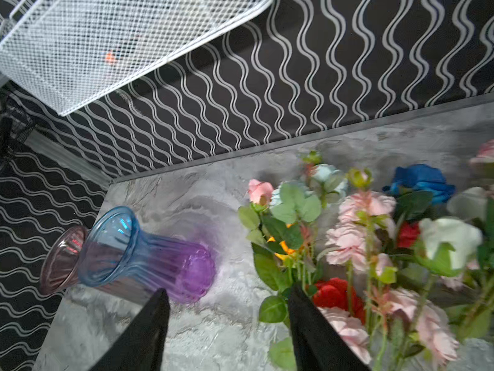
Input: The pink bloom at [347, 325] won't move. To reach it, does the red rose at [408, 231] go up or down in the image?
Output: down
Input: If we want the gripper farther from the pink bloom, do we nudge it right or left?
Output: left
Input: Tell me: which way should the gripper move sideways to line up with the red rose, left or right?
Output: right
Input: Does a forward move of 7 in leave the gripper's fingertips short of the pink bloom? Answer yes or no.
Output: no
